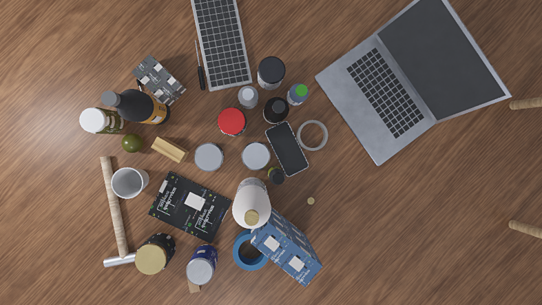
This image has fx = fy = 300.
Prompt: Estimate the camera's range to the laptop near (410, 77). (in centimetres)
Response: 89.8 cm.

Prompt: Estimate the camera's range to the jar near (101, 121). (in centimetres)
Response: 76.4 cm.

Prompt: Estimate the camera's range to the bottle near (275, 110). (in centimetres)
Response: 70.7 cm.

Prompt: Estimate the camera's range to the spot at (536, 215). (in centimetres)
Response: 97.2 cm.

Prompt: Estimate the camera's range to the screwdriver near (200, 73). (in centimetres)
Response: 87.5 cm.

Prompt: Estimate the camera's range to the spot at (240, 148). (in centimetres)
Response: 90.6 cm.

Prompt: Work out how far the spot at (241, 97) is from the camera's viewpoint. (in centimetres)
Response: 80.4 cm.

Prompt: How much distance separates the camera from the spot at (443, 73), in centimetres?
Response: 82.6 cm.

